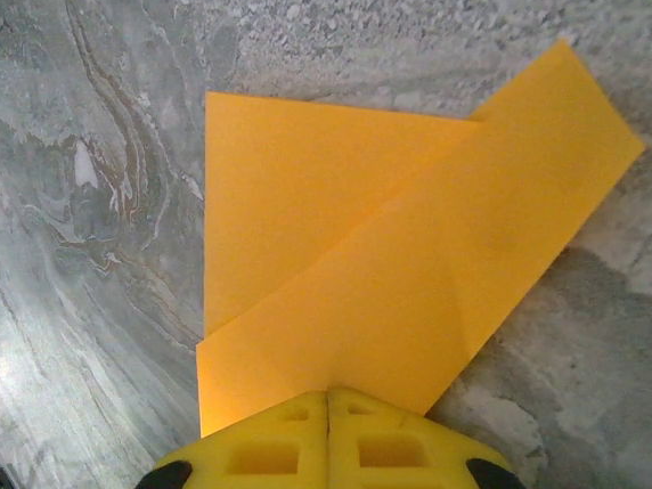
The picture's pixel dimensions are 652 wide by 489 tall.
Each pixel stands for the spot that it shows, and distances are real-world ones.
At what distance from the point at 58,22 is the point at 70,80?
21mm

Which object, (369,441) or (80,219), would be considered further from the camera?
(80,219)

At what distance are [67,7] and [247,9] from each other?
0.336 feet

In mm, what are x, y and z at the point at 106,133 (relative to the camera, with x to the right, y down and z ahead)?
(-74, -38, 150)

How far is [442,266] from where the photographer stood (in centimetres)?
6.9

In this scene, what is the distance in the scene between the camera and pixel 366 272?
0.079 meters

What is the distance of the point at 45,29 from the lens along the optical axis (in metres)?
0.172

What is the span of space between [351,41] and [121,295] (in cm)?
13.2

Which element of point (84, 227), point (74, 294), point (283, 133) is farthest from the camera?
point (74, 294)

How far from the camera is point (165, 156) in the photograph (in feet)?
0.414

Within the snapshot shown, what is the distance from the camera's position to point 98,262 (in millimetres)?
175

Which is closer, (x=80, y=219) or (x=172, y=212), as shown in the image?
(x=172, y=212)

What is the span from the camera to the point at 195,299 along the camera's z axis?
5.05 inches

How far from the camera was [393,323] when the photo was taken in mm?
77

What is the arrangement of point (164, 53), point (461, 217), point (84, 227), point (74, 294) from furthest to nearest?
point (74, 294)
point (84, 227)
point (164, 53)
point (461, 217)

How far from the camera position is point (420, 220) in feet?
0.230

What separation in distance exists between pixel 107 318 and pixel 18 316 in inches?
6.22

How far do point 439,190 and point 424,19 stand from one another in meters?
0.026

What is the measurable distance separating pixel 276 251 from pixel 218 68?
4.5cm

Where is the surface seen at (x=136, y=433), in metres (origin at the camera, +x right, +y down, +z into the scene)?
(-0.077, 0.077, 0.180)

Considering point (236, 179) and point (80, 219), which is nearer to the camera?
point (236, 179)

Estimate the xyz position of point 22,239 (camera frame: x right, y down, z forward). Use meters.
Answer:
(-0.172, -0.003, 0.249)

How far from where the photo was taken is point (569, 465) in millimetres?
64
